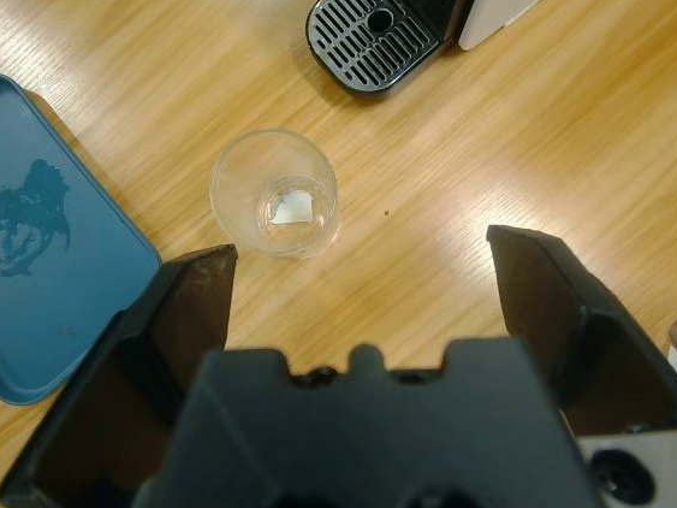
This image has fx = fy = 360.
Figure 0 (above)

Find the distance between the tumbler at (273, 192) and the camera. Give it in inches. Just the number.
11.1

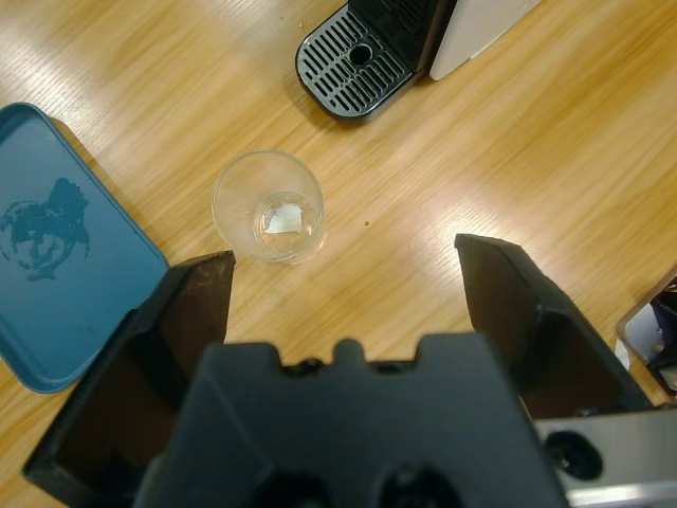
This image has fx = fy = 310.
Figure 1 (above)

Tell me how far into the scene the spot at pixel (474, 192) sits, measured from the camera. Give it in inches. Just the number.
11.0

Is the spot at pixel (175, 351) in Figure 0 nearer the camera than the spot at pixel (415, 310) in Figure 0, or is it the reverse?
spot at pixel (175, 351) in Figure 0

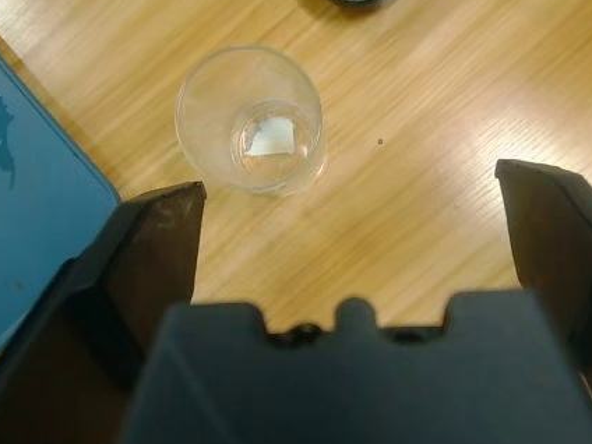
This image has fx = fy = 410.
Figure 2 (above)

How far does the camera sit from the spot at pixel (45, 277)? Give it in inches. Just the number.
12.0

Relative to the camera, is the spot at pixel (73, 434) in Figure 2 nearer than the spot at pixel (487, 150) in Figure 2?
yes

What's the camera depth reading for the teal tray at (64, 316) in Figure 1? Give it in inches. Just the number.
11.0

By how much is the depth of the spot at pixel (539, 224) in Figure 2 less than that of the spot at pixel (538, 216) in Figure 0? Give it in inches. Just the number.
6.9

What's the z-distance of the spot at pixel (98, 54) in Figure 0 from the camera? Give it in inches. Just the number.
12.0

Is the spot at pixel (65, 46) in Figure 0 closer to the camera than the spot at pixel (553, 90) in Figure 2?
no

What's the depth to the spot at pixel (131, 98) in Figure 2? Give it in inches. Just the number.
11.7

